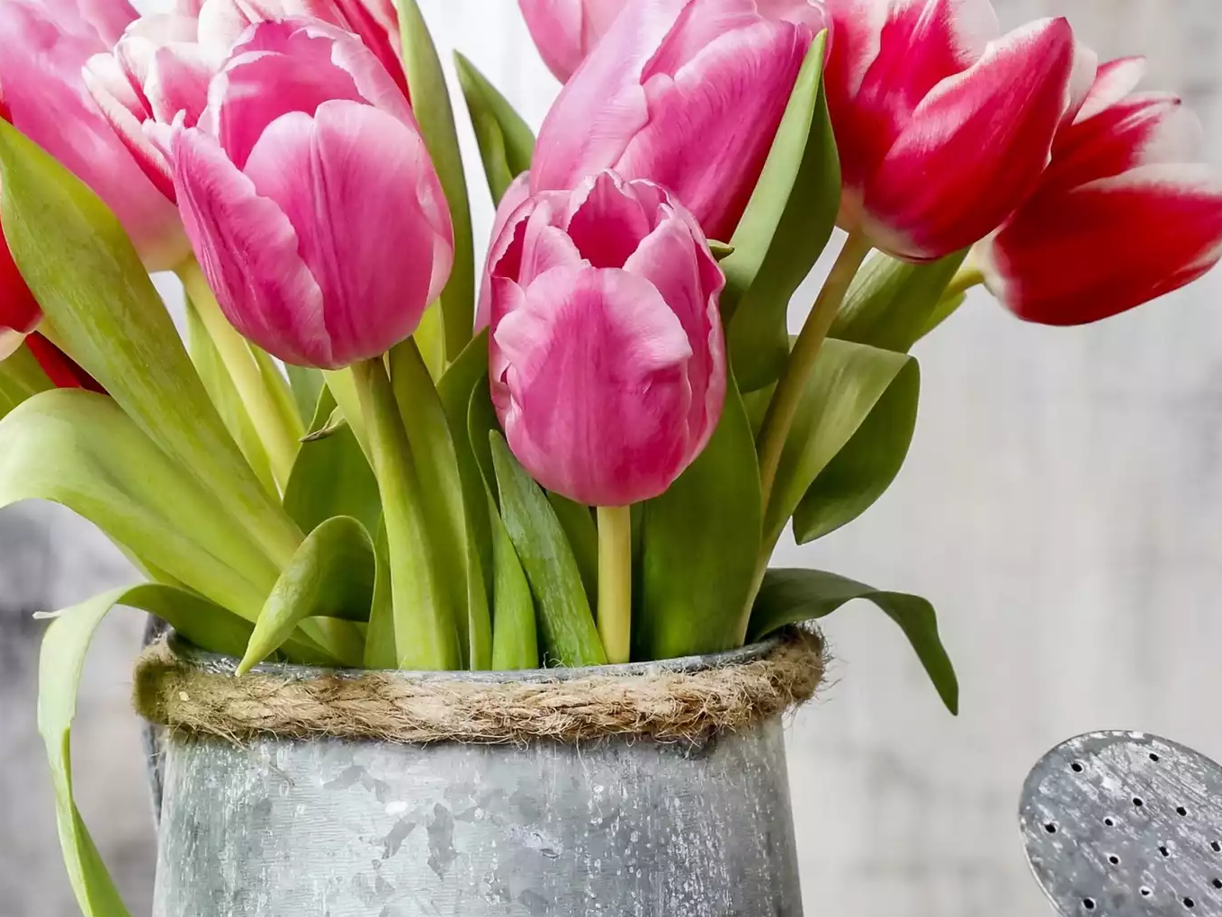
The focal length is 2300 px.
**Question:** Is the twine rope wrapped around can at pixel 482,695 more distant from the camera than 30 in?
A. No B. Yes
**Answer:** A.

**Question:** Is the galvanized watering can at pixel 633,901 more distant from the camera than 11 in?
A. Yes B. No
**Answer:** A.

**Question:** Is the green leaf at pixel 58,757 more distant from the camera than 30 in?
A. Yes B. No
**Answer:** B.

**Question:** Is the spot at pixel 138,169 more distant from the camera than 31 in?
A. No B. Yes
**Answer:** A.

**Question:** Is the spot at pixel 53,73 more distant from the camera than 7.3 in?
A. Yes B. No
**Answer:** A.

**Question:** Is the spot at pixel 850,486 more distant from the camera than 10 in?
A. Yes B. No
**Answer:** A.

